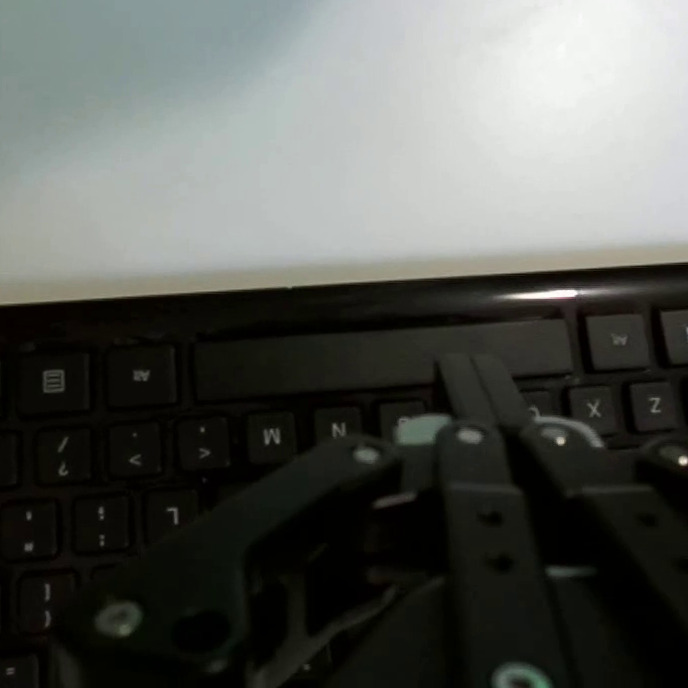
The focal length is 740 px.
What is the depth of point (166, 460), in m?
0.211
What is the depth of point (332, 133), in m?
0.245
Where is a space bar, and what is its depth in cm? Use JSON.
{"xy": [380, 359], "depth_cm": 21.8}
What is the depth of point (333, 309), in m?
0.222
